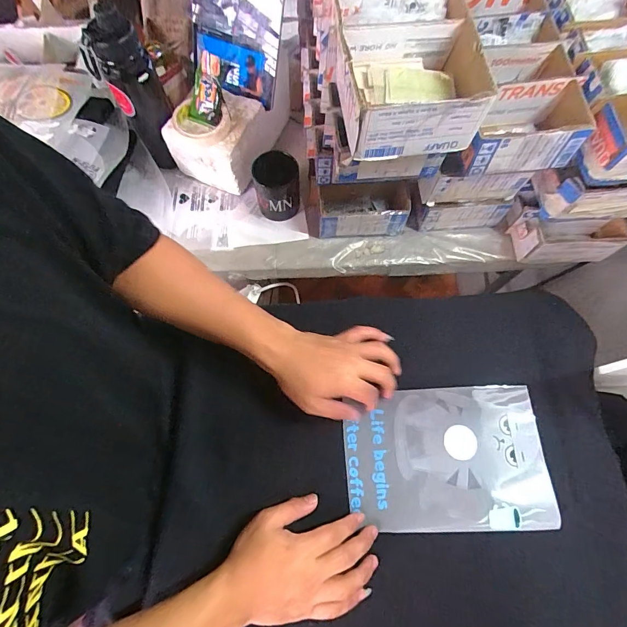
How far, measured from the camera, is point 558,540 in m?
0.410

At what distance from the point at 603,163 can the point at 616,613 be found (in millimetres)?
540

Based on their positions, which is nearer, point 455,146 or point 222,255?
point 455,146

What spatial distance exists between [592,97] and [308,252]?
0.474m

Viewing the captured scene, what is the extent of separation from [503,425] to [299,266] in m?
0.411

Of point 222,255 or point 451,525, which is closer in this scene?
point 451,525

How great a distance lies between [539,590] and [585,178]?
21.21 inches

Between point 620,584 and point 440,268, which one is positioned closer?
point 620,584

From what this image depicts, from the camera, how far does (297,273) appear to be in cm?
68.7

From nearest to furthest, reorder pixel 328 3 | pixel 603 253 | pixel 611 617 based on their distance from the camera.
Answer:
pixel 611 617 → pixel 328 3 → pixel 603 253

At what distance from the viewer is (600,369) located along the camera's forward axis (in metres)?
0.494

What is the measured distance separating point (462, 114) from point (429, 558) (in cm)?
49.7

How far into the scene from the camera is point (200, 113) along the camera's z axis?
63.4cm

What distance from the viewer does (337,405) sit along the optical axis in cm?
41.8

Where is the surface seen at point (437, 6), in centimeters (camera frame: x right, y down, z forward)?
(15.4, -38.1, 45.5)

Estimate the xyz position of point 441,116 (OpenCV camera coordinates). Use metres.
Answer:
(0.142, -0.220, 0.408)

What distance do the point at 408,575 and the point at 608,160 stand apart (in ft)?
1.921

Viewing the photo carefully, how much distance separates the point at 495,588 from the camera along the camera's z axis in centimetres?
39.9

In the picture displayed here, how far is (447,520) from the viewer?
1.373ft

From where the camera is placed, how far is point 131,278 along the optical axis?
379mm

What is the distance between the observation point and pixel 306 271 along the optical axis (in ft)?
2.242

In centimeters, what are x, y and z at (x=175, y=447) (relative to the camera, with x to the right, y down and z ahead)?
(-16.4, 15.9, 43.5)

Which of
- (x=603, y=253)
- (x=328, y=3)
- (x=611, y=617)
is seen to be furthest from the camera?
(x=603, y=253)
